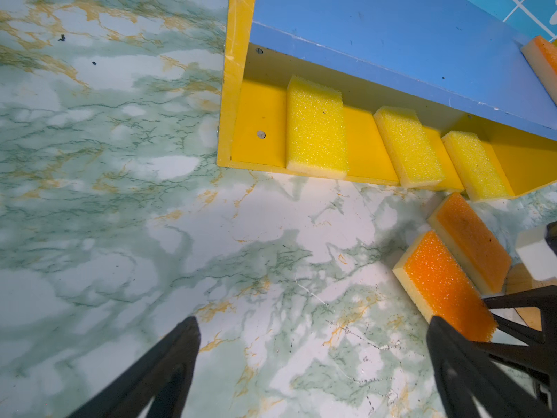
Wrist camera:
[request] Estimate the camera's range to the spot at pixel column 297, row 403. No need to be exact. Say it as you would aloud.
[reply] one hundred ninety-four millimetres
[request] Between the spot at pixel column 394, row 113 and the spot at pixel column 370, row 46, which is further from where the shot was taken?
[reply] the spot at pixel column 394, row 113
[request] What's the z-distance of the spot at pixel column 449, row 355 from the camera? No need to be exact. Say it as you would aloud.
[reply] seventy-five millimetres
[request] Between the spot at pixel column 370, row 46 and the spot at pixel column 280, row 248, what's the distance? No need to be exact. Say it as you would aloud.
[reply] one hundred seventy-five millimetres
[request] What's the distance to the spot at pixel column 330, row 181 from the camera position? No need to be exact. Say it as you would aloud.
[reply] two hundred eighty millimetres
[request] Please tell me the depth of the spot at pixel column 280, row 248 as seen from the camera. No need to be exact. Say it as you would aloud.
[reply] two hundred thirty-four millimetres
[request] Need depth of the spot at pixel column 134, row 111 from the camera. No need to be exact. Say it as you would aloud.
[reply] two hundred forty-three millimetres
